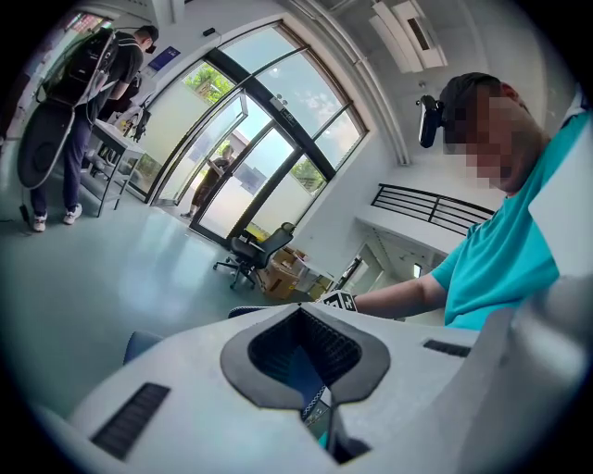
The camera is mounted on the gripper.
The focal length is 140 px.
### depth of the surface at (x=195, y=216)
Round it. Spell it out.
Two hundred twelve centimetres.

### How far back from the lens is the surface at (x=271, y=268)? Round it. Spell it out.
Two hundred twenty-nine centimetres.

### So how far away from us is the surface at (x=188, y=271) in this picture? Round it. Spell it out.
One hundred thirty-four centimetres.

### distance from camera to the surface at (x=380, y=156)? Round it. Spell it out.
Three hundred thirty-three centimetres.

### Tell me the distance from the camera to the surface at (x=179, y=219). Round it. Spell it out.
Two hundred one centimetres.

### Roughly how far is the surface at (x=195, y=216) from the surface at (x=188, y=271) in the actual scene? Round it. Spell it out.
One hundred twenty-one centimetres.

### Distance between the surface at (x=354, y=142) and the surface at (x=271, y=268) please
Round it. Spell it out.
Three hundred seventy-three centimetres.

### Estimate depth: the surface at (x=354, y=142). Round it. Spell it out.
Three hundred twenty centimetres.

